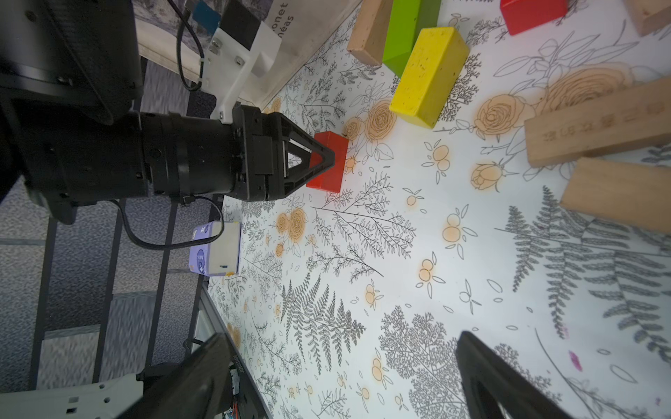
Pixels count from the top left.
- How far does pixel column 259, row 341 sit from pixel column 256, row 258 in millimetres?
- ~124 mm
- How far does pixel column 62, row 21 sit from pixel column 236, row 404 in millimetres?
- ~464 mm
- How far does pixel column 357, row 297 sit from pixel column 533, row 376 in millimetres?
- ~137 mm
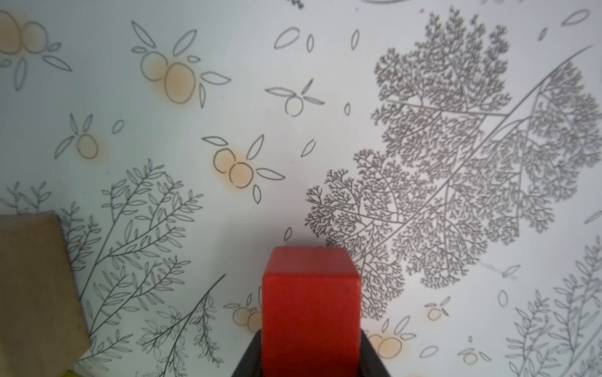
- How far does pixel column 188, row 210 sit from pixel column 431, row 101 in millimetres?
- ~100 mm
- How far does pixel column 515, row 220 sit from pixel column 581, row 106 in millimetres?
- ~44 mm
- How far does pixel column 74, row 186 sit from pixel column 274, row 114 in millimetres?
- ~83 mm
